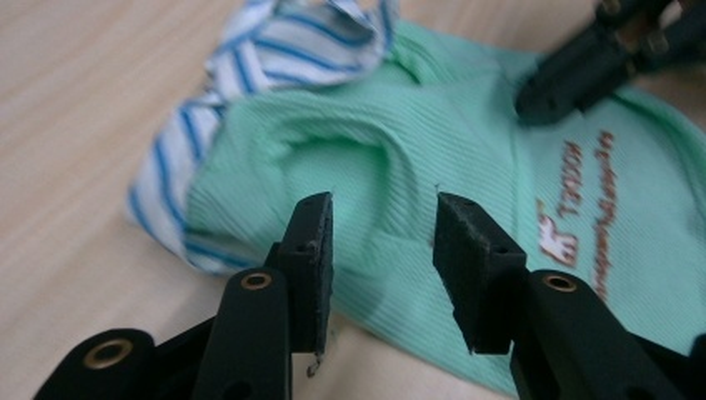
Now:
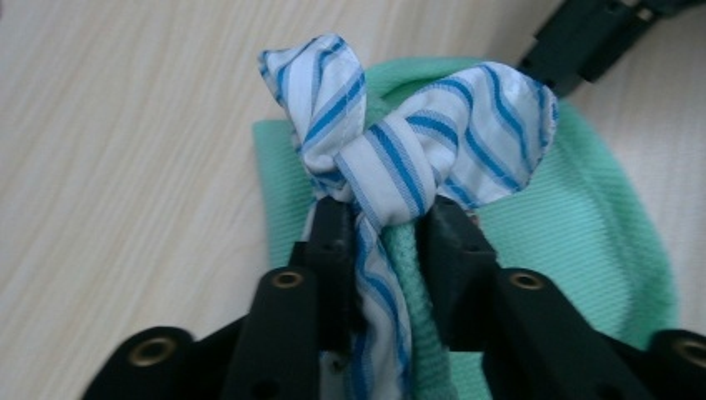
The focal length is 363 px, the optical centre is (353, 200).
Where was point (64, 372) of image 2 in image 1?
[55, 214]
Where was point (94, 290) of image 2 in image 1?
[117, 140]
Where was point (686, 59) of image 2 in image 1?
[686, 111]
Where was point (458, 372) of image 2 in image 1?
hidden
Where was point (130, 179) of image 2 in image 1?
[188, 49]
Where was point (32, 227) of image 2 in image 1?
[52, 59]
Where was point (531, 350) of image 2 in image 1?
on the gripper
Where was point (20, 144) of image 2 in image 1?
out of view
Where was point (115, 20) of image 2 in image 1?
out of view
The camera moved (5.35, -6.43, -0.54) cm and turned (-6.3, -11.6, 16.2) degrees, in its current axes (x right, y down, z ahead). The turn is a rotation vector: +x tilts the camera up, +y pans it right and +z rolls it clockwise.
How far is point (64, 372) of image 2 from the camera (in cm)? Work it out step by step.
In image 1: (55, 214)
Lens distortion: small
Without the rotation = (55, 214) rotated by (6.3, 11.6, -16.2) degrees = (171, 237)
Disparity in y = 237 − 372 = -135 px
Pixels from centre = 237 − 200 = 37 px
Depth = (focal length × move down − pixels from centre × move ahead) ÷ disparity = (363 × (-6.43) − 37 × (-0.54)) ÷ (-135) = (-2334.09 − (-19.98)) ÷ (-135) = -2314.11 ÷ (-135) = 17.1 cm
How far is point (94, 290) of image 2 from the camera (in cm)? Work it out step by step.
In image 1: (117, 140)
Lens distortion: small
Without the rotation = (117, 140) rotated by (6.3, 11.6, -16.2) degrees = (196, 160)
Disparity in y = 160 − 290 = -130 px
Pixels from centre = 160 − 200 = -40 px
Depth = (focal length × move down − pixels from centre × move ahead) ÷ disparity = (363 × (-6.43) − (-40) × (-0.54)) ÷ (-130) = (-2334.09 − 21.6) ÷ (-130) = -2355.69 ÷ (-130) = 18.1 cm
